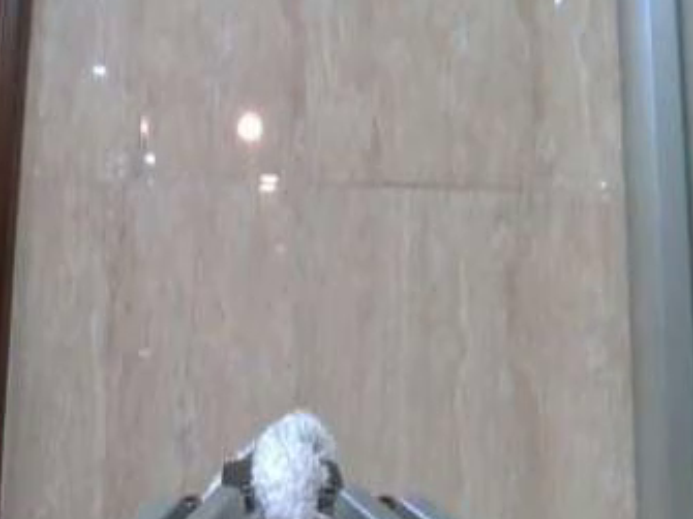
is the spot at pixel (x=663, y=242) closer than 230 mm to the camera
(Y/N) N
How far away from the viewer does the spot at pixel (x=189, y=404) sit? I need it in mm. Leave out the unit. 535
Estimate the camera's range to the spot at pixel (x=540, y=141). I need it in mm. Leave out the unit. 588
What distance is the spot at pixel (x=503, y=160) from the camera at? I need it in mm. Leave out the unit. 584
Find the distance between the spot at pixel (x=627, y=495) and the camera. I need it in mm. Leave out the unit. 560
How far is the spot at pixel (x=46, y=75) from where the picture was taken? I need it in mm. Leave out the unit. 557
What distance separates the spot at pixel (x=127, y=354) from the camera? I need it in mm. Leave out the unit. 535
